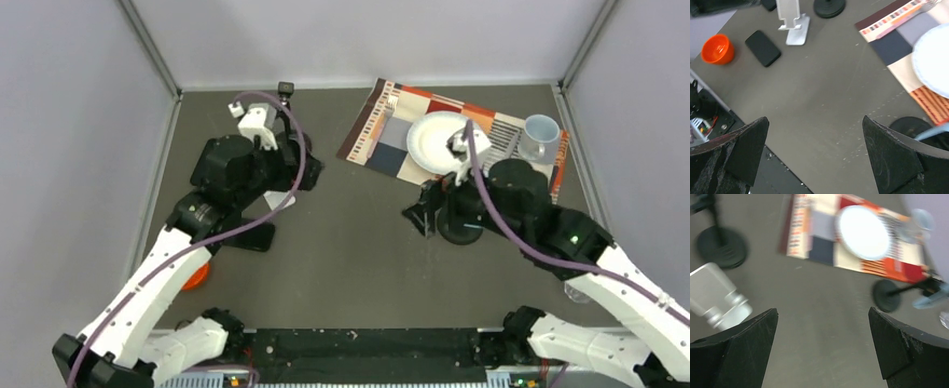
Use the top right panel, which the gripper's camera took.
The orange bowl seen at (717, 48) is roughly 11.0 centimeters across.
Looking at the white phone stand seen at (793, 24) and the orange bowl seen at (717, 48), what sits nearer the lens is the white phone stand.
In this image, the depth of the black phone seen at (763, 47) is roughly 54.4 centimeters.
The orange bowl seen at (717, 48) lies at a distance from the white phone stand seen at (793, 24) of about 31.1 centimeters.
